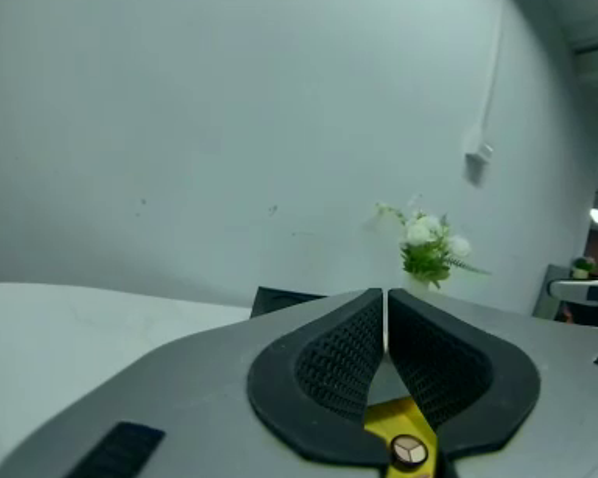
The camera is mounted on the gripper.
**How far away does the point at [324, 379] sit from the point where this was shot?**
3.1 inches

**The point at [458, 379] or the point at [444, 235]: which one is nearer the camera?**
the point at [458, 379]

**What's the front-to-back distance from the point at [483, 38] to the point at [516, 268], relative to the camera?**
14.0 inches

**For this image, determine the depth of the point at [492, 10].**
16.0 inches

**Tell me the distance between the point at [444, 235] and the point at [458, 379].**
15.2 inches

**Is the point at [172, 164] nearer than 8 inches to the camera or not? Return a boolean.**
false

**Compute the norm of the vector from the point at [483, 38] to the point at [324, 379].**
39.6 inches

